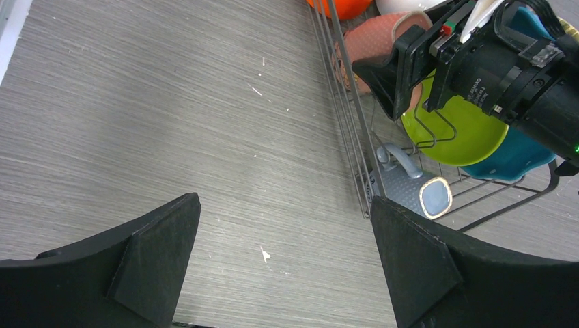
### Please identify which of the mug at pixel (418, 189) and the lime green plate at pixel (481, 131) is closest to the gripper fingertips.
The mug.

